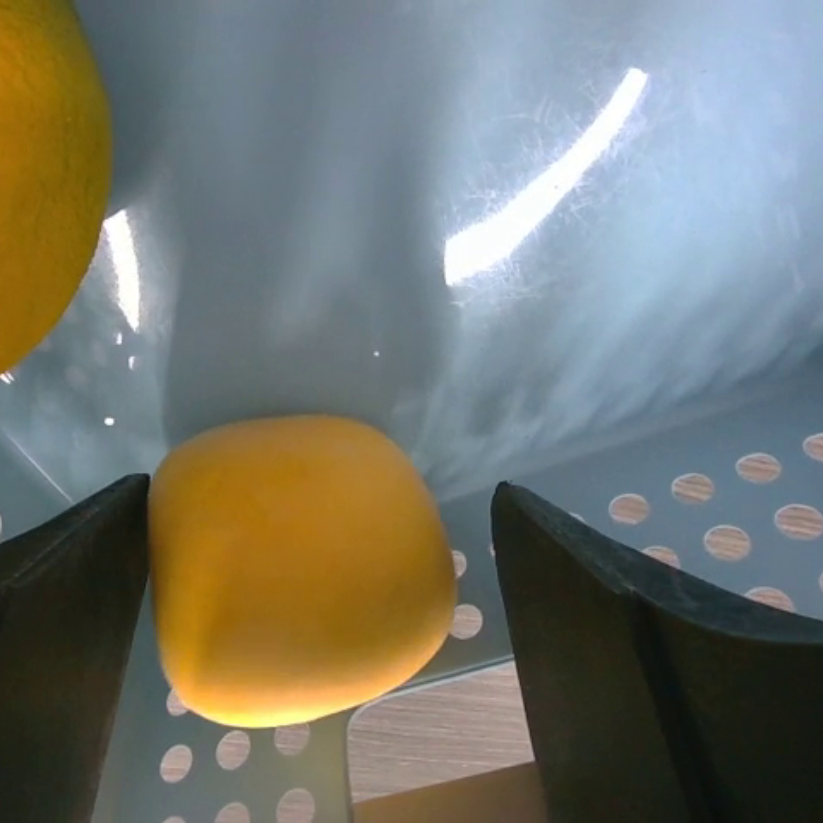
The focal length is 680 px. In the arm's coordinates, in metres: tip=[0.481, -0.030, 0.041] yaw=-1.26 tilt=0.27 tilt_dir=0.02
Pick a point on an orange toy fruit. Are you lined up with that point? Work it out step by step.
Orange toy fruit: at (306, 583)
Where the gripper would land: (321, 491)
Offset right in the image ≈ -0.005 m
Offset up in the image ≈ 0.008 m, ignoring height (the point only appears below the landing spot because of the viewpoint)
Image right, in the arm's axes = (cos(yaw), sin(yaw)) = (cos(-1.26), sin(-1.26)) = (0.306, -0.952)
Image up, in the arm's axes = (-sin(yaw), cos(yaw)) = (0.952, 0.306)
Move = offset right × image right + offset up × image up = -0.005 × (0.306, -0.952) + 0.008 × (0.952, 0.306) = (0.006, 0.007) m
Goal = tip + move = (0.481, -0.030) + (0.006, 0.007) = (0.487, -0.023) m
Distance to move = √(0.006² + 0.007²) = 0.009 m
Lined up (within 0.02 m)? 0.009 < 0.02, so yes
